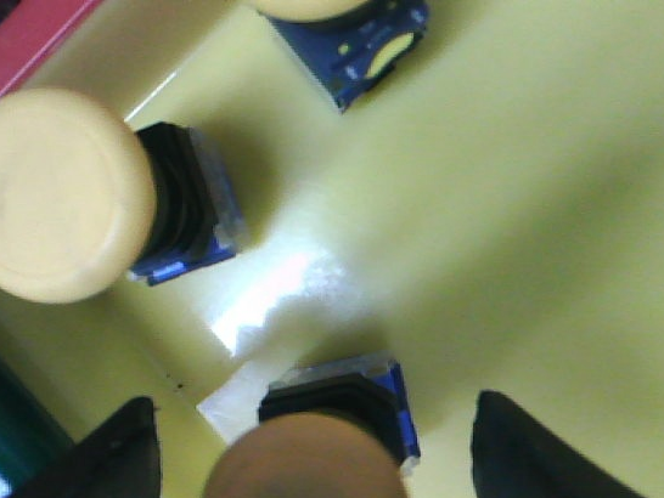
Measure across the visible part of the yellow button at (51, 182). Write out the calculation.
Real size ≈ 3.9 cm
Opposite edges: (51, 89), (51, 301)
Size in pixels = 301 − 89 = 212 px
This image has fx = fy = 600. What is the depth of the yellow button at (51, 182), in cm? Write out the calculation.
Distance = focal length × real size ÷ size in pixels = 600 × 3.9 ÷ 212 = 11.0 cm
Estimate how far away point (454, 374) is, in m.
0.18
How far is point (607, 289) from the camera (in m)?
0.17
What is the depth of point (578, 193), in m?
0.17
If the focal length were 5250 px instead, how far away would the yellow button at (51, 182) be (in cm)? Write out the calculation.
Distance = focal length × real size ÷ size in pixels = 5250 × 3.9 ÷ 212 = 96.6 cm
